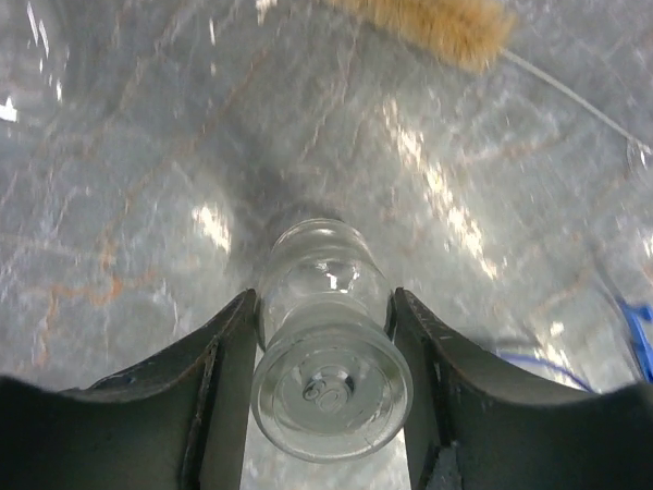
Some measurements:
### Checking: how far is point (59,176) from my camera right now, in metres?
Approx. 0.173 metres.

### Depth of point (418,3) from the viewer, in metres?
Approx. 0.150 metres.

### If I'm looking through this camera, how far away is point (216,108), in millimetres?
Approx. 170 millimetres.

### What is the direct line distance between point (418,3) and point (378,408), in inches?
Approx. 5.3 inches.

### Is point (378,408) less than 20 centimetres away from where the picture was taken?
Yes.

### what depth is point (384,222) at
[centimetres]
Approx. 19.1 centimetres.

